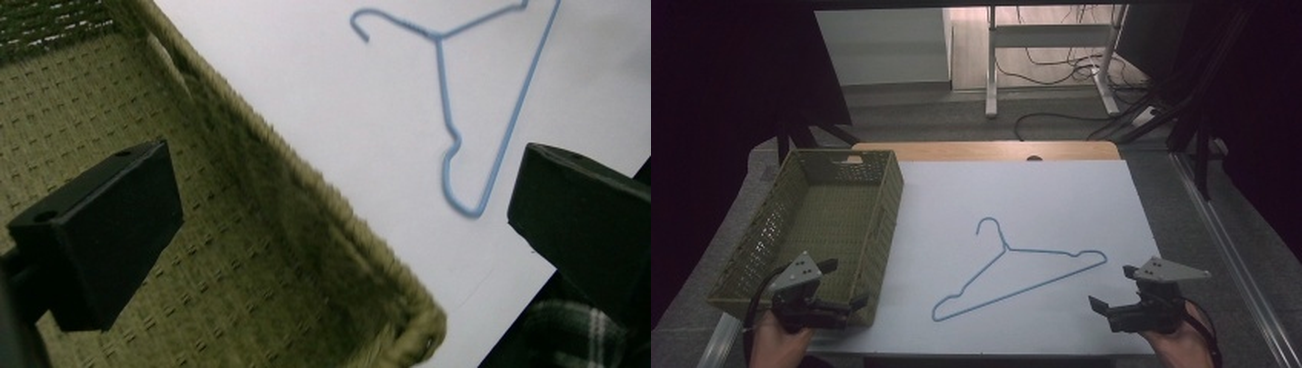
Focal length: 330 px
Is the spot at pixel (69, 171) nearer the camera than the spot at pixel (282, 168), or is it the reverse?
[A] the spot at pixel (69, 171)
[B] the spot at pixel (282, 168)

[B]

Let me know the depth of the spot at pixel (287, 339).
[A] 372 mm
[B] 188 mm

[B]

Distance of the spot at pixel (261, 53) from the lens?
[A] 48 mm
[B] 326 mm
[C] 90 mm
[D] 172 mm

[B]

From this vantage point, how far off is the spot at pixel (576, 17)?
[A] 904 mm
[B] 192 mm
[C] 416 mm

[C]

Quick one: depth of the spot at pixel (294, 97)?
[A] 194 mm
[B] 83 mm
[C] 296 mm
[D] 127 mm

[C]

